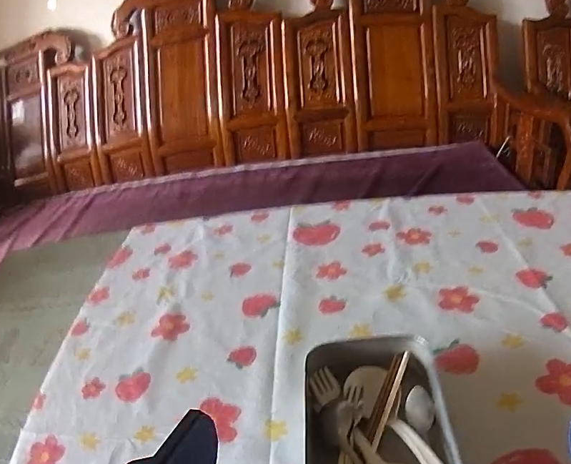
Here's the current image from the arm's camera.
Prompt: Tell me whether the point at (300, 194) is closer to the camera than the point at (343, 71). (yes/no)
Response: yes

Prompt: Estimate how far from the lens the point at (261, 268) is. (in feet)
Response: 2.2

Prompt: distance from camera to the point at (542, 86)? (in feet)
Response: 4.0

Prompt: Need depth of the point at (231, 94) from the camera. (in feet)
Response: 4.6

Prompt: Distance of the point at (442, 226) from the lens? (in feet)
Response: 2.3

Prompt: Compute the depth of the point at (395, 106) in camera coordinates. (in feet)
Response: 4.4

